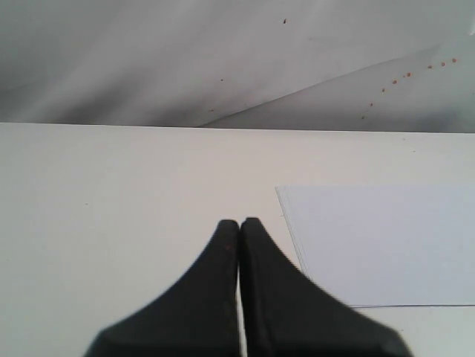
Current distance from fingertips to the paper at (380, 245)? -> about 36.8 cm
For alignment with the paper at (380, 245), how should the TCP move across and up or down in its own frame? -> right by 17.0 cm / down by 17.5 cm
